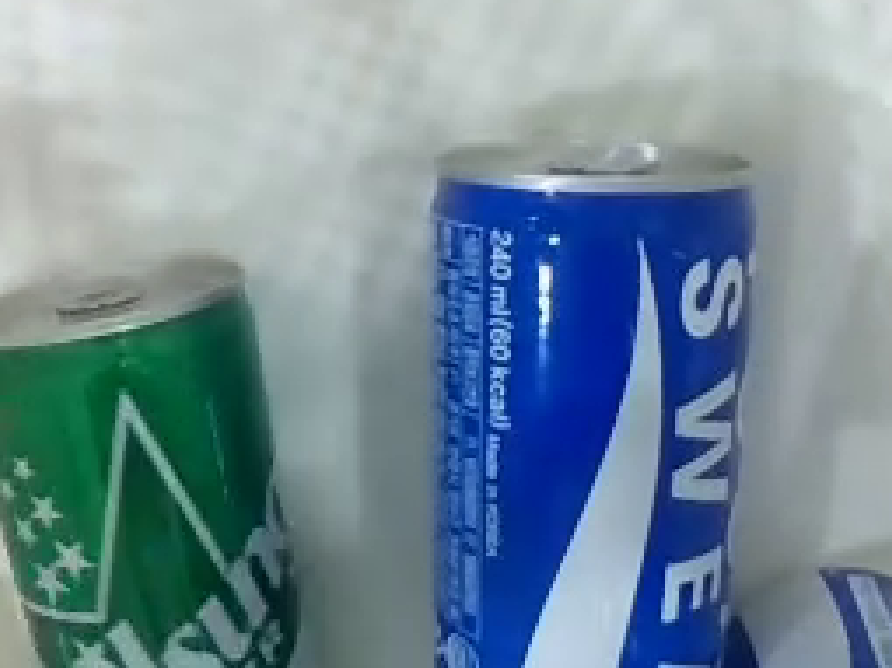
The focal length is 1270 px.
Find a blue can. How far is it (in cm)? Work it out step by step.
Location: (582, 522)
Endpoints: (435, 528), (728, 535)
Size in pixels = sqrt((728 - 435)^2 + (535 - 528)^2) = 293 px
Real size: about 4.7 cm
Distance = focal length * real size / size in pixels = 1270 * 4.7 / 293 = 20.4 cm
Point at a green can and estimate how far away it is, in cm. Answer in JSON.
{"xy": [155, 592], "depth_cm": 20.6}
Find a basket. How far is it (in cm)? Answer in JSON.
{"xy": [379, 33], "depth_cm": 21.6}
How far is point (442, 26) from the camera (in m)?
0.215
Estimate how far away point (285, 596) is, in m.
0.225
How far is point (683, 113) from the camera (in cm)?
21.6
